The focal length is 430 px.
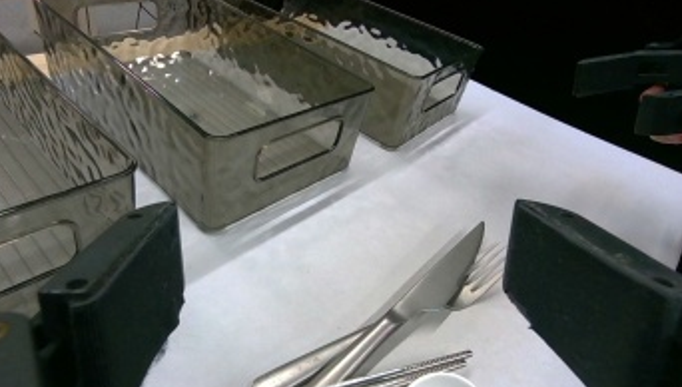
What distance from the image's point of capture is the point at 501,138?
1.626ft

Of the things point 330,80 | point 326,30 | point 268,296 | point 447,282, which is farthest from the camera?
point 326,30

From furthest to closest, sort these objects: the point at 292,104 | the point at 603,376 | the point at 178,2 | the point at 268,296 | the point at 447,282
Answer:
the point at 178,2
the point at 292,104
the point at 447,282
the point at 268,296
the point at 603,376

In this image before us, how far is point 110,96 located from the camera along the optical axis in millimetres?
304

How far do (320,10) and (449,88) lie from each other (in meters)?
0.237

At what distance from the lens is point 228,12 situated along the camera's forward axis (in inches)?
16.41

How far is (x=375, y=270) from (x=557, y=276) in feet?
0.699

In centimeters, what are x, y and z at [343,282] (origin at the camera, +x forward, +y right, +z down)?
(27.8, 0.1, 5.7)

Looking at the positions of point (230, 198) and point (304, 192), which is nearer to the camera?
point (230, 198)

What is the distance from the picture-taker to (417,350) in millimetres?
252

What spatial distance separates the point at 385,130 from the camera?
41.1 centimetres

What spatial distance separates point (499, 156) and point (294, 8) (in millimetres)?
336

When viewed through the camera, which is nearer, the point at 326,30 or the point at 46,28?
the point at 46,28

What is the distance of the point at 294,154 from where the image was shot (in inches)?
14.67

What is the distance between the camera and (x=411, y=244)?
0.322m

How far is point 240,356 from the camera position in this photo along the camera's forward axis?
0.222 metres

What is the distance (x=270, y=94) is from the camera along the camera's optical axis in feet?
1.374

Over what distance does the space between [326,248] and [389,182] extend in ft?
0.347

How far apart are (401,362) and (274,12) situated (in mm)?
353

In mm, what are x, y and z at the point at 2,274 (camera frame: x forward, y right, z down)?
(220, -183, 44)

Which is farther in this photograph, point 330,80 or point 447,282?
point 330,80

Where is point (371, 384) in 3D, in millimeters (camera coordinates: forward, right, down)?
(228, 16, 100)

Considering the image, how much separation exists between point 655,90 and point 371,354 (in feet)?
0.854
